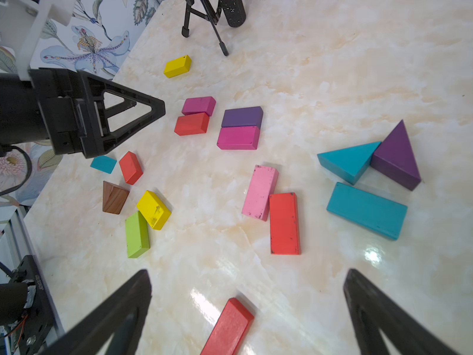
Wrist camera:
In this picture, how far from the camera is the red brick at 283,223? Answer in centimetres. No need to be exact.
22 centimetres.

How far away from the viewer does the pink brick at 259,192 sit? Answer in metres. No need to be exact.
0.24 metres.

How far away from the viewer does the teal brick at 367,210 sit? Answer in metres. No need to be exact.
0.19 metres.

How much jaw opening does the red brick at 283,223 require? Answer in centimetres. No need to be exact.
3 centimetres.

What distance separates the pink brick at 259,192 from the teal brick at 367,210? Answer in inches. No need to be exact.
4 inches.

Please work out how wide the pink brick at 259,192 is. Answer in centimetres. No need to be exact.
3 centimetres.

